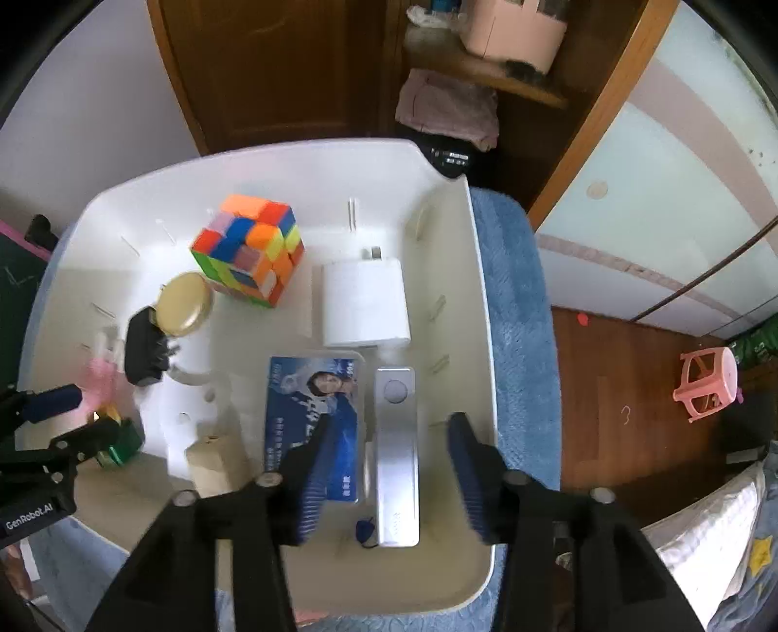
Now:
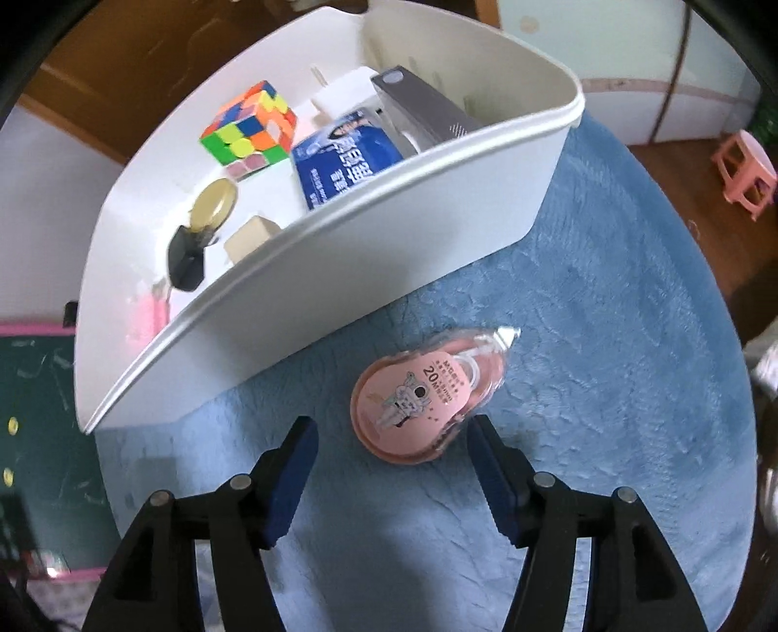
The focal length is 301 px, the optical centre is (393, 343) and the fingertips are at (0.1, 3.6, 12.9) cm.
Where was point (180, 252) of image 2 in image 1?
[139, 358]
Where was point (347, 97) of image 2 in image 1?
[355, 314]
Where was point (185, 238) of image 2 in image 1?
[147, 334]
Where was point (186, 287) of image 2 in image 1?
[138, 387]
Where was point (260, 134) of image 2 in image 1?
[251, 288]
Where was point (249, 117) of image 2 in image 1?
[248, 270]
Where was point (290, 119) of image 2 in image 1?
[294, 257]
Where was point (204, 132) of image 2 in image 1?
[197, 240]
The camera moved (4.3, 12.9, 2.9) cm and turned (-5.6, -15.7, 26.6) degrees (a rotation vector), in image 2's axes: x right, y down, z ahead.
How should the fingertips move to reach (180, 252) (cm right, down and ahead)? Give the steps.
Match in image 1: (139, 358)
Lens distortion: too large to triangulate
Depth by eye ≈ 17.7 cm
Right of the camera ≈ -16.1 cm
Down from the camera ≈ -6.9 cm
Offset = (right, down, depth) − fingertips = (-16.1, -6.9, 17.7) − (0.1, 3.6, 12.9) = (-16.2, -10.5, 4.8) cm
If I closed now, would that point be between the fingertips? no
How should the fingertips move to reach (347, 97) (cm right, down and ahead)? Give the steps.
Match in image 1: (355, 314)
Lens distortion: too large to triangulate
Depth by eye ≈ 14.4 cm
Right of the camera ≈ -3.0 cm
Down from the camera ≈ -15.9 cm
Offset = (right, down, depth) − fingertips = (-3.0, -15.9, 14.4) − (0.1, 3.6, 12.9) = (-3.1, -19.5, 1.5) cm
If I closed now, would that point be between the fingertips? no
